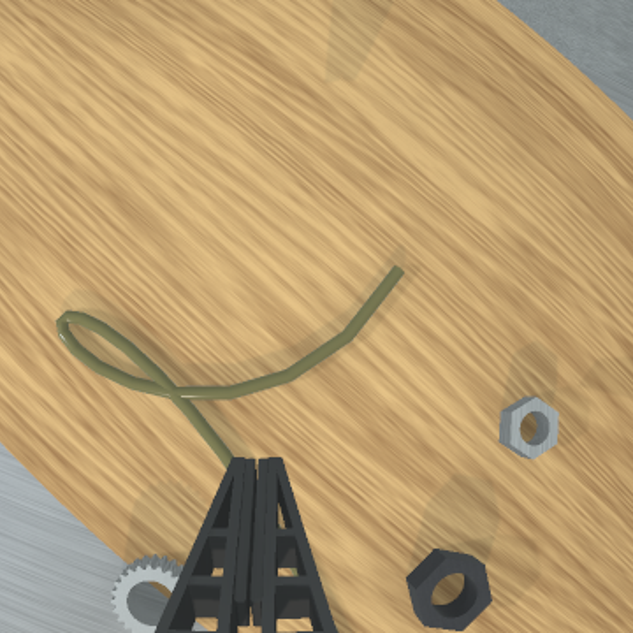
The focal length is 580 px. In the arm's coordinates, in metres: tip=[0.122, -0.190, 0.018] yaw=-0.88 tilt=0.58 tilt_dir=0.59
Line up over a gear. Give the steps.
Gear: pixel (130, 602)
Where the gripper would land: (256, 444)
Offset right in the image ≈ -0.044 m
Offset up in the image ≈ -0.055 m
Image right, in the arm's axes = (cos(yaw), sin(yaw)) = (cos(-0.88), sin(-0.88)) = (0.637, -0.771)
Image up, in the arm's axes = (-sin(yaw), cos(yaw)) = (0.771, 0.637)
Move = offset right · image right + offset up · image up = -0.044 · (0.637, -0.771) + (-0.055) · (0.771, 0.637) = (-0.070, -0.001) m
Target = tip + move = (0.122, -0.190) + (-0.070, -0.001) = (0.052, -0.191) m
Distance to move = √((-0.070)² + (-0.001)²) = 0.070 m
Already lined up (within 0.02 m)? 0.070 ≥ 0.02, so no
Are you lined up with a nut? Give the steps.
Nut: pixel (461, 603)
Where the gripper would land: (256, 444)
Offset right in the image ≈ 0.071 m
Offset up in the image ≈ -0.061 m
Image right, in the arm's axes = (cos(yaw), sin(yaw)) = (cos(-0.88), sin(-0.88)) = (0.637, -0.771)
Image up, in the arm's axes = (-sin(yaw), cos(yaw)) = (0.771, 0.637)
Move = offset right · image right + offset up · image up = 0.071 · (0.637, -0.771) + (-0.061) · (0.771, 0.637) = (-0.002, -0.094) m
Target = tip + move = (0.122, -0.190) + (-0.002, -0.094) = (0.120, -0.284) m
Distance to move = √((-0.002)² + (-0.094)²) = 0.094 m
Lined up (within 0.02 m)? 0.094 ≥ 0.02, so no
